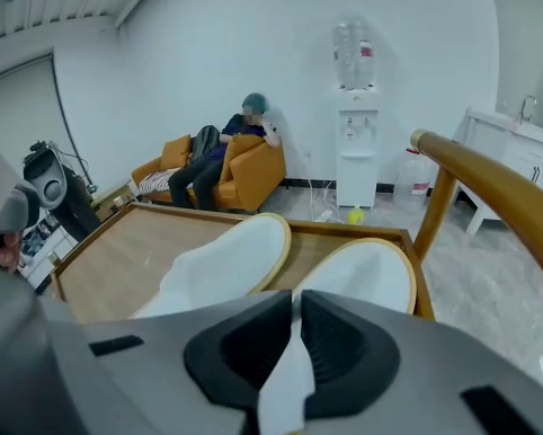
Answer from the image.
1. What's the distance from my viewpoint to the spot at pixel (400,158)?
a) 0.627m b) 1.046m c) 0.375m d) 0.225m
b) 1.046m
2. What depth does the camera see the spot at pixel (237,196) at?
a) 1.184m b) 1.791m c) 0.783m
a) 1.184m
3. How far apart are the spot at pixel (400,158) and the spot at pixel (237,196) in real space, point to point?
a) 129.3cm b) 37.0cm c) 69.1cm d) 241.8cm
a) 129.3cm
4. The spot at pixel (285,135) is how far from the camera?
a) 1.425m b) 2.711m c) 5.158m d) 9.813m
a) 1.425m
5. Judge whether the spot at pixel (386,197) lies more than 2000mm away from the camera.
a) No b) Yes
a) No
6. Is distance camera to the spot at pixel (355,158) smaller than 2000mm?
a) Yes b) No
a) Yes
